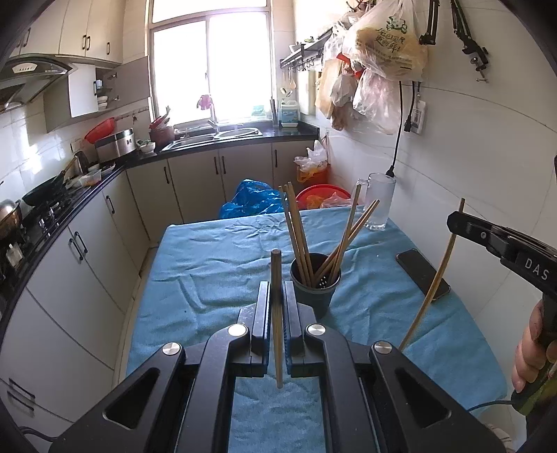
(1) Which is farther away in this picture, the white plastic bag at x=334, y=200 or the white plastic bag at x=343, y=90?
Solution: white plastic bag at x=334, y=200
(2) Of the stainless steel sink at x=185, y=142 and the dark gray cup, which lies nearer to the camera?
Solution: dark gray cup
